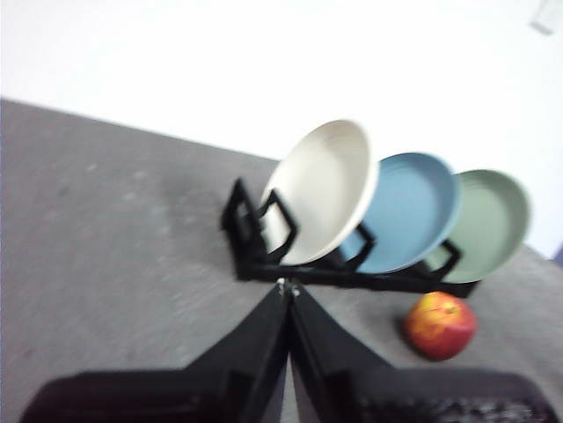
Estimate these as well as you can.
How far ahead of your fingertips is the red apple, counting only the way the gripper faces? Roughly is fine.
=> 11 inches
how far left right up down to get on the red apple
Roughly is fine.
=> 7 inches right, 8 inches down
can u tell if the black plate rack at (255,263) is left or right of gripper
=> Left
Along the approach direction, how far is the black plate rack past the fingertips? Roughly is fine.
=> 12 inches
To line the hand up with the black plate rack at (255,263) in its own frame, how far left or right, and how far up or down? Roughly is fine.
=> 2 inches left, 6 inches down
